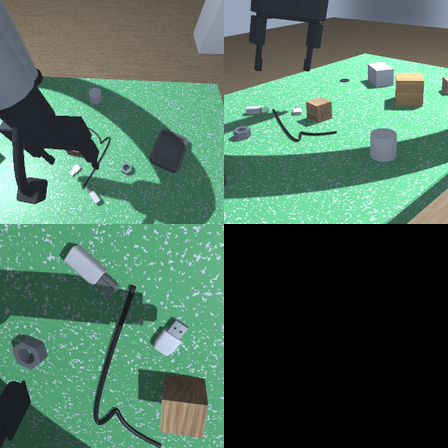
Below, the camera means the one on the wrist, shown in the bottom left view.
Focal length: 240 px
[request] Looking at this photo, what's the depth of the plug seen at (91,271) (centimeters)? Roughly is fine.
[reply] about 17 centimeters
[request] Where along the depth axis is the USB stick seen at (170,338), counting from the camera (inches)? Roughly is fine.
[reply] about 7 inches
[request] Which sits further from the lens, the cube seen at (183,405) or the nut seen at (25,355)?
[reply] the nut
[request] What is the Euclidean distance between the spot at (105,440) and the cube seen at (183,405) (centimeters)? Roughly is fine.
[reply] about 13 centimeters
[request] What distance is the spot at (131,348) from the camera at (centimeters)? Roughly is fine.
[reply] about 21 centimeters
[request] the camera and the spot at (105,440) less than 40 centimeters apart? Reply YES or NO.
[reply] YES
